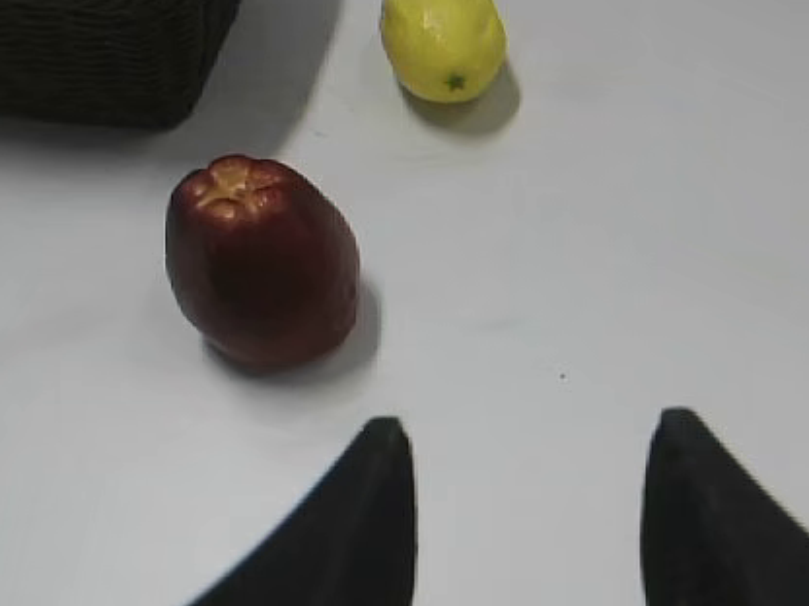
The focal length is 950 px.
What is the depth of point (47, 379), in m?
0.36
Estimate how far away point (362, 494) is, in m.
0.09
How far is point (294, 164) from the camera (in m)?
0.43
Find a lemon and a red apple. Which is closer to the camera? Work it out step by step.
Lemon: pixel (442, 30), depth ≈ 41.3 cm
Red apple: pixel (263, 261), depth ≈ 31.8 cm
Compare the depths: 31.8 < 41.3
Closer: red apple
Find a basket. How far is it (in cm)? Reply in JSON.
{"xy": [74, 2], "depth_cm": 36.9}
